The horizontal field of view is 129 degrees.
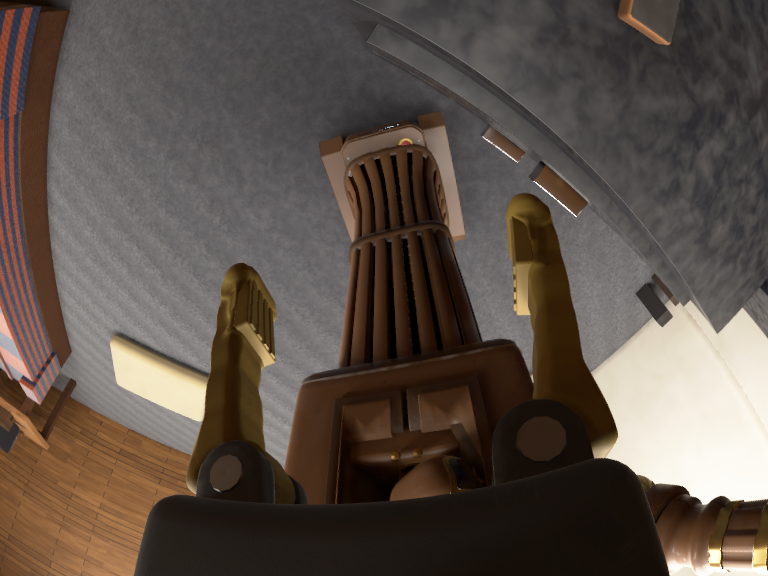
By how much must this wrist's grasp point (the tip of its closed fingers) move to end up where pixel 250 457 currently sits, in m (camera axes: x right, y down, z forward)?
(-0.027, 0.050, -0.072)

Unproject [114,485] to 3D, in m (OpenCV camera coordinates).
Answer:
(-2.856, 2.093, 2.360)

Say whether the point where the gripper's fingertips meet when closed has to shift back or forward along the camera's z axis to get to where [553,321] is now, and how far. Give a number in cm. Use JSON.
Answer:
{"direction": "back", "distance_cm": 6.1}

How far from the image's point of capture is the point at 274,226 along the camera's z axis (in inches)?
57.96

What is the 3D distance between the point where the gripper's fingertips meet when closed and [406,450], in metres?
0.297

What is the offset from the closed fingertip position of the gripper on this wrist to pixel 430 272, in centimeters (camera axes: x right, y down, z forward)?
(9.1, -1.7, 51.3)

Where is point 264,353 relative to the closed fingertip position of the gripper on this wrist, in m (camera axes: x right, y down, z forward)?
(-0.041, 0.036, -0.021)

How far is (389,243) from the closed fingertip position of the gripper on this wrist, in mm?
684

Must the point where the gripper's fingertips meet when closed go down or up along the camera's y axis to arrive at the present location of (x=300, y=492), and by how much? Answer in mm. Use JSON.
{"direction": "down", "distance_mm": 64}

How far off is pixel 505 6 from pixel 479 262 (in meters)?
1.390

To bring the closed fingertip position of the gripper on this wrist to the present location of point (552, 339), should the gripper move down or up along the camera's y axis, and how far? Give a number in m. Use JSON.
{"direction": "down", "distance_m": 0.025}

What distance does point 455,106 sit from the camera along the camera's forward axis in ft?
3.802

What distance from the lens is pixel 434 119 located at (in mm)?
1100

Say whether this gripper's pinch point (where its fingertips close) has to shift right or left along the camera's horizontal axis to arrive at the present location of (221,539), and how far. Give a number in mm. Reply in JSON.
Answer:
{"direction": "left", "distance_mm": 24}

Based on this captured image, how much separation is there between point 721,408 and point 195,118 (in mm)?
3060

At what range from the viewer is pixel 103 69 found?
36.28 inches

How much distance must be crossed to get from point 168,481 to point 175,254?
290.7 centimetres

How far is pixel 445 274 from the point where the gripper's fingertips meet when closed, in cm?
55.6

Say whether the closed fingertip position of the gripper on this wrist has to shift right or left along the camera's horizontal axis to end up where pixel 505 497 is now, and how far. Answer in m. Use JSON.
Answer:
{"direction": "right", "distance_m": 0.017}

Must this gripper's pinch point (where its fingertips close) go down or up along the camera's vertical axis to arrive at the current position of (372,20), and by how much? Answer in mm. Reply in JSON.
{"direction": "up", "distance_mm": 347}
